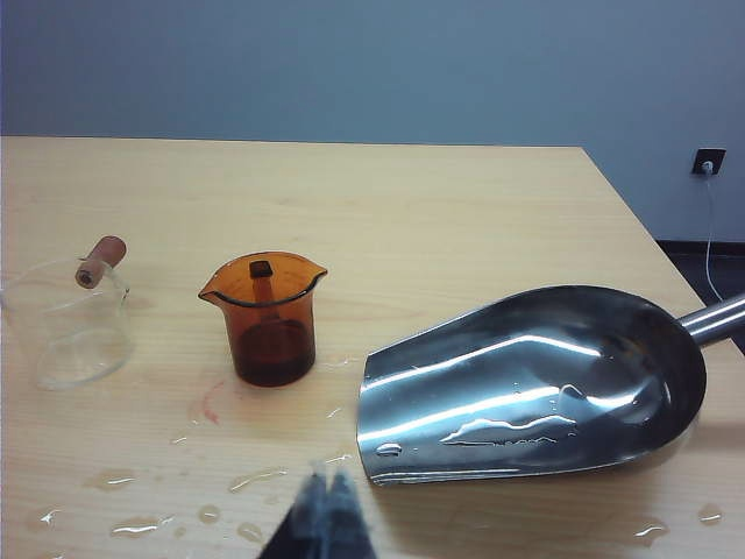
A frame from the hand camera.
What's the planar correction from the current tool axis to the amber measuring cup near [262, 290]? 6.7 centimetres left; 9.4 centimetres down.
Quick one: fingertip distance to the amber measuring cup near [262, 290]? 23.8 centimetres.
